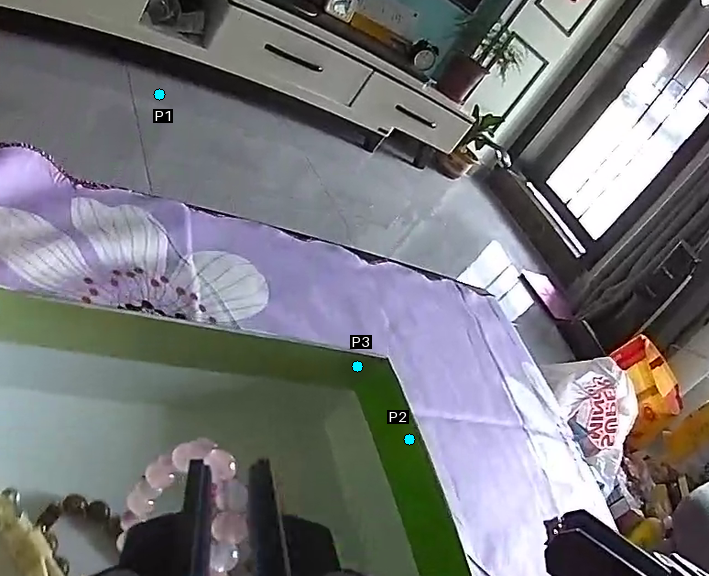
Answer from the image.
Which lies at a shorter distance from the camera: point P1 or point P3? Point P3.
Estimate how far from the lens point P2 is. 31.3cm.
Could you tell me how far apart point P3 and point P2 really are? 5.4cm.
